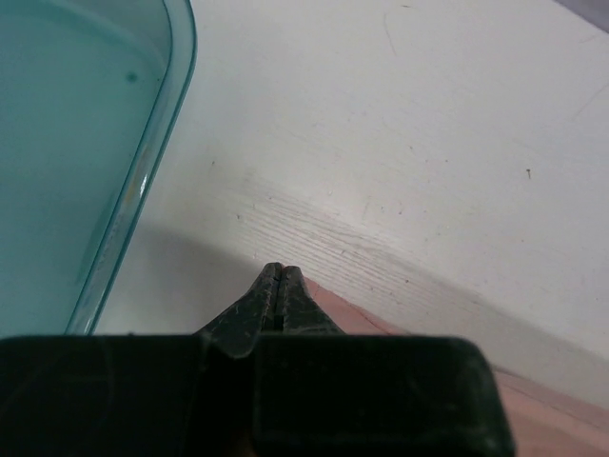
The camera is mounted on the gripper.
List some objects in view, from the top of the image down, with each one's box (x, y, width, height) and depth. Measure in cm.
teal plastic tray: [0, 0, 196, 337]; 29.3 cm
pink cloth: [306, 280, 303, 177]; 36.3 cm

